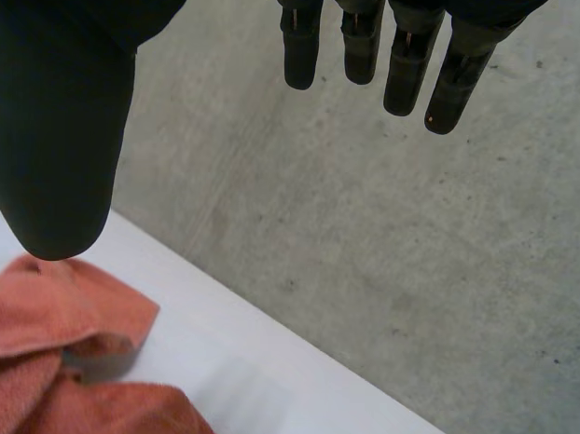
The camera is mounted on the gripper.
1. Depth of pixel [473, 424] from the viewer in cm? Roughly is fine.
63 cm
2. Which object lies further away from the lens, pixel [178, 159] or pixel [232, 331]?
pixel [178, 159]
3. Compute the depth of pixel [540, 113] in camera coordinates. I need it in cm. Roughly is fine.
57 cm
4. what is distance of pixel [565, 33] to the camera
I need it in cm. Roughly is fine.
55 cm
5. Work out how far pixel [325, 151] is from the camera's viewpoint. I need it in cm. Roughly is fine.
65 cm
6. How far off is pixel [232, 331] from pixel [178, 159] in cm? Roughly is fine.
35 cm
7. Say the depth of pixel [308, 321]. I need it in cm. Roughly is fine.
68 cm
